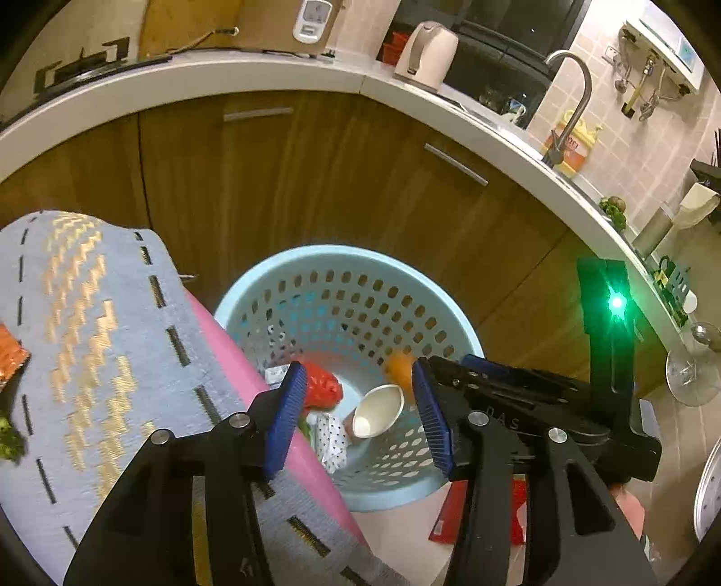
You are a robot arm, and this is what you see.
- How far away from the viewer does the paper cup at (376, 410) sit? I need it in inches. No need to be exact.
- Close to 13 inches.
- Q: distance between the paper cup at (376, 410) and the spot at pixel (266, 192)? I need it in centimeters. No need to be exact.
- 46 centimeters or so.
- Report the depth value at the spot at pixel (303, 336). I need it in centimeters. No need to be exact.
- Roughly 39 centimeters.
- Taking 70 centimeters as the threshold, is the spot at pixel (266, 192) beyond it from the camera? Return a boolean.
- false
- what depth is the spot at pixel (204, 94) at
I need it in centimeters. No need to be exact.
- It's 25 centimeters away.
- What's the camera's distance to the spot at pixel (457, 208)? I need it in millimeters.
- Somewhere near 513 millimeters.
